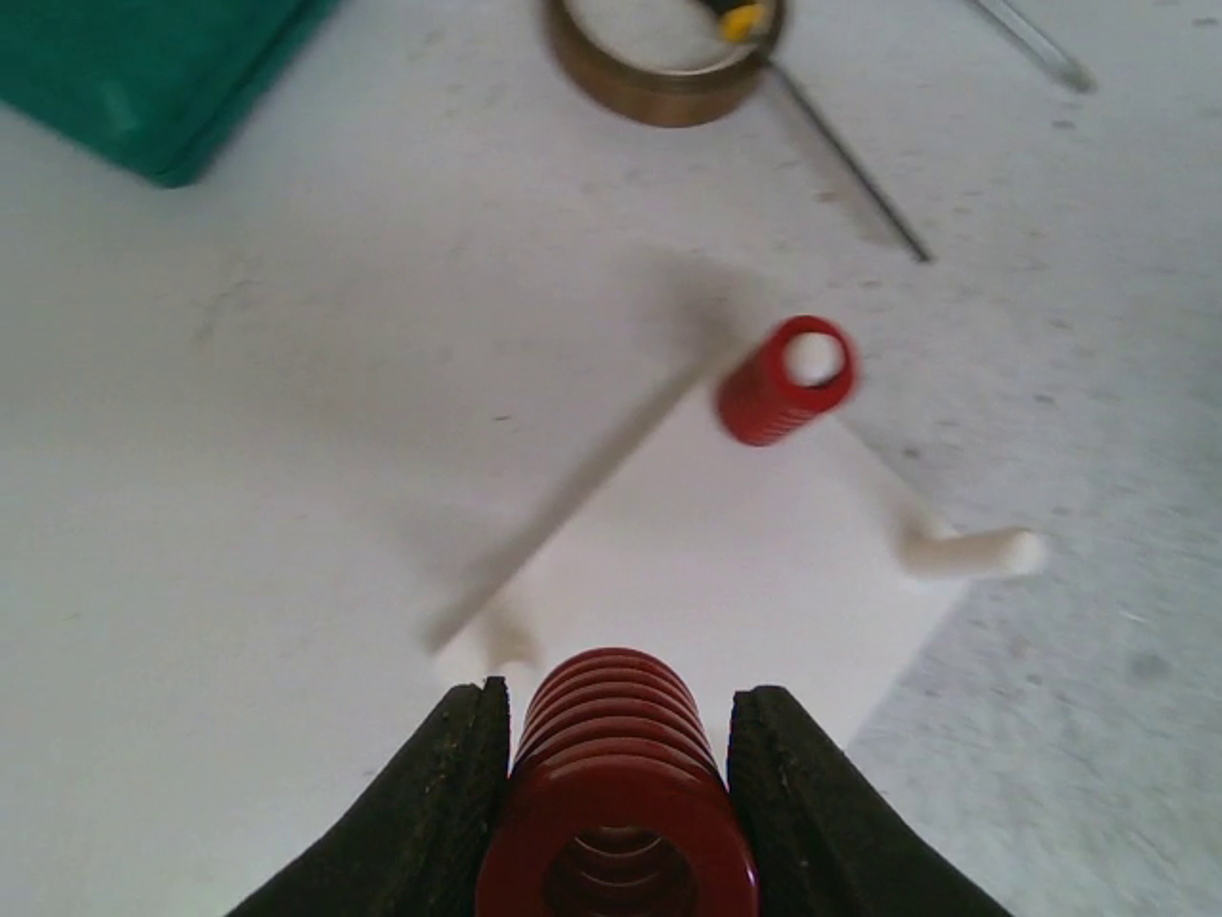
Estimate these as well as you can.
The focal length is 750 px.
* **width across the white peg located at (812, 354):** 0.016 metres
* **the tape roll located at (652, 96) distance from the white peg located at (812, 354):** 0.139 metres
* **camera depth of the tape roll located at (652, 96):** 0.283 metres
